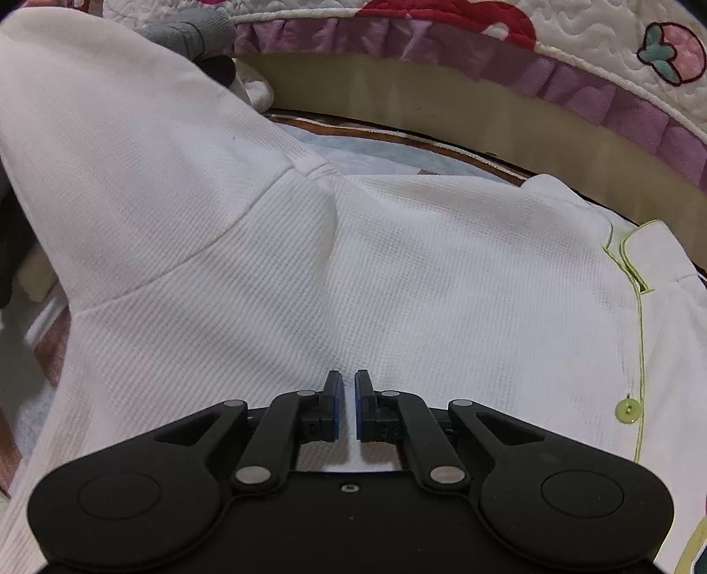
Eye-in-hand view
Farther one, the surface at (272, 76) or the surface at (572, 134)? -> the surface at (272, 76)
Along the viewing direction, how far away is the surface at (290, 123)? A rough figure will do. -> Roughly 35cm.
Figure out whether the surface at (89, 281) or the surface at (465, 272) is nearer the camera. -> The surface at (89, 281), I think.
How far away from the viewer does the surface at (453, 379) sit? A rough figure will do. -> 15cm from the camera.
Checking: how far is the surface at (572, 134) from the surface at (89, 281)? A rough figure will do. -> I get 38cm.
Quick one: depth of the surface at (589, 315)? A rough figure will do. -> Estimated at 16cm.
